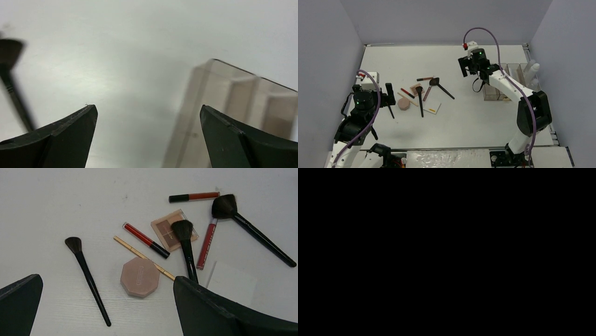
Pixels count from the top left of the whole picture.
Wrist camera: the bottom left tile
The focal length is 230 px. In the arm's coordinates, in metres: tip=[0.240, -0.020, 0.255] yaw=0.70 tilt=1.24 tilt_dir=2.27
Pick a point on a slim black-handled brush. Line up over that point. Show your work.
Slim black-handled brush: at (87, 280)
Spot straight below the gripper: (113, 315)
Gap right in the picture ≈ -0.045 m
Gap up in the picture ≈ 0.058 m
Picture right, in the arm's axes = (cos(yaw), sin(yaw)) = (cos(0.70), sin(0.70)) = (0.765, 0.644)
Picture up, in the arm's axes = (-sin(yaw), cos(yaw)) = (-0.644, 0.765)
Move = gap right × picture right + gap up × picture up = -0.045 × (0.765, 0.644) + 0.058 × (-0.644, 0.765) = (-0.072, 0.015) m
New position = tip + move = (0.240, -0.020) + (-0.072, 0.015) = (0.168, -0.005) m
Length of the move = √((-0.072)² + 0.015²) = 0.074 m
Already lined up (within 0.02 m)? 0.074 ≥ 0.02, so no
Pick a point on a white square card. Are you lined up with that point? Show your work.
White square card: at (231, 282)
Spot straight below the gripper: (113, 315)
Gap right in the picture ≈ 0.209 m
Gap up in the picture ≈ 0.055 m
Picture right, in the arm's axes = (cos(yaw), sin(yaw)) = (cos(0.70), sin(0.70)) = (0.765, 0.644)
Picture up, in the arm's axes = (-sin(yaw), cos(yaw)) = (-0.644, 0.765)
Move = gap right × picture right + gap up × picture up = 0.209 × (0.765, 0.644) + 0.055 × (-0.644, 0.765) = (0.124, 0.177) m
New position = tip + move = (0.240, -0.020) + (0.124, 0.177) = (0.364, 0.157) m
Length of the move = √(0.124² + 0.177²) = 0.216 m
Lined up (within 0.02 m)? 0.216 ≥ 0.02, so no
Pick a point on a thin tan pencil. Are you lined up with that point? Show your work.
Thin tan pencil: at (130, 248)
Spot straight below the gripper: (113, 315)
Gap right in the picture ≈ 0.030 m
Gap up in the picture ≈ 0.119 m
Picture right, in the arm's axes = (cos(yaw), sin(yaw)) = (cos(0.70), sin(0.70)) = (0.765, 0.644)
Picture up, in the arm's axes = (-sin(yaw), cos(yaw)) = (-0.644, 0.765)
Move = gap right × picture right + gap up × picture up = 0.030 × (0.765, 0.644) + 0.119 × (-0.644, 0.765) = (-0.054, 0.110) m
New position = tip + move = (0.240, -0.020) + (-0.054, 0.110) = (0.186, 0.090) m
Length of the move = √((-0.054)² + 0.110²) = 0.123 m
Lined up (within 0.02 m)? 0.123 ≥ 0.02, so no
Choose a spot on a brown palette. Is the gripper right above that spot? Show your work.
Brown palette: at (164, 227)
Spot straight below the gripper: (113, 315)
Gap right in the picture ≈ 0.096 m
Gap up in the picture ≈ 0.160 m
Picture right, in the arm's axes = (cos(yaw), sin(yaw)) = (cos(0.70), sin(0.70)) = (0.765, 0.644)
Picture up, in the arm's axes = (-sin(yaw), cos(yaw)) = (-0.644, 0.765)
Move = gap right × picture right + gap up × picture up = 0.096 × (0.765, 0.644) + 0.160 × (-0.644, 0.765) = (-0.030, 0.184) m
New position = tip + move = (0.240, -0.020) + (-0.030, 0.184) = (0.210, 0.164) m
Length of the move = √((-0.030)² + 0.184²) = 0.186 m
Lined up (within 0.02 m)? 0.186 ≥ 0.02, so no
